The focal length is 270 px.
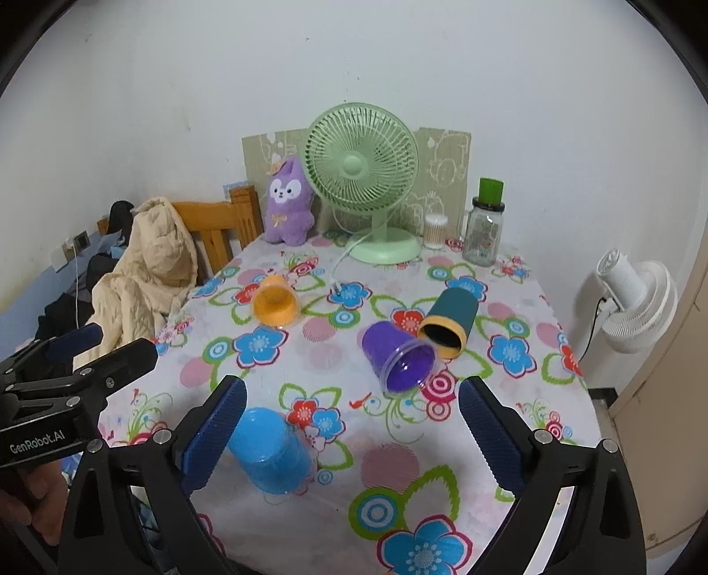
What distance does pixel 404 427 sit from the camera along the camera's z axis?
27.1cm

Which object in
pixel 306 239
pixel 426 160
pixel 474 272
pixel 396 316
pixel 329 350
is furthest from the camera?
pixel 306 239

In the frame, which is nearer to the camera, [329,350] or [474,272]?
[329,350]

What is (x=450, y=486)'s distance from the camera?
20.8 cm

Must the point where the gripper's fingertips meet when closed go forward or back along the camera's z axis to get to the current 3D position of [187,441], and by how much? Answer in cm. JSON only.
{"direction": "back", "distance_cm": 6.5}

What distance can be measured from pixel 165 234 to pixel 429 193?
2.546 ft

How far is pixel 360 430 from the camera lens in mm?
271

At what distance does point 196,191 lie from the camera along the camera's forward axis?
2.382ft

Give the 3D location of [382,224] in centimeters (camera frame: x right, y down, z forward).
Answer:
(6.6, -17.0, 57.7)

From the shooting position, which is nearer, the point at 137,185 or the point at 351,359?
the point at 351,359

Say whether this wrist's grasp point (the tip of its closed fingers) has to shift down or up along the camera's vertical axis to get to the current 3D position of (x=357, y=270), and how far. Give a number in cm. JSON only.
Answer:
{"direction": "up", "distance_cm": 10.0}

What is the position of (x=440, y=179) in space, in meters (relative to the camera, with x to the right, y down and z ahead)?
(0.214, -0.298, 0.586)

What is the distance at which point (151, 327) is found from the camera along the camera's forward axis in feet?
1.702

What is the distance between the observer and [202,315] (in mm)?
444

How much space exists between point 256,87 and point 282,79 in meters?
0.075

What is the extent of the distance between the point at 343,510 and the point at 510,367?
0.277 metres

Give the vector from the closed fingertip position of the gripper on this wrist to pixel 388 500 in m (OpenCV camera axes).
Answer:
(0.033, 0.149, 0.076)

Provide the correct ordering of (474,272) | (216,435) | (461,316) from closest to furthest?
(216,435) < (461,316) < (474,272)

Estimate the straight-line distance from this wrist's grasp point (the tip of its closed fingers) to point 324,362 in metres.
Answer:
0.232

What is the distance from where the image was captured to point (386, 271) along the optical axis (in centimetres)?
53.4

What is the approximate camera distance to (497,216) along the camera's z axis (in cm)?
47.7

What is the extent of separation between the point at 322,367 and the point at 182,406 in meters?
0.200

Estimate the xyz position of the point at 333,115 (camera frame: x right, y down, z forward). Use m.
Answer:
(-0.031, -0.318, 0.385)

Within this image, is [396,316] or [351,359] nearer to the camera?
[351,359]

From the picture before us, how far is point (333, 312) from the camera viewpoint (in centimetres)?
43.7

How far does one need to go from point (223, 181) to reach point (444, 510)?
2.911 feet

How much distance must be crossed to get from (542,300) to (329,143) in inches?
19.46
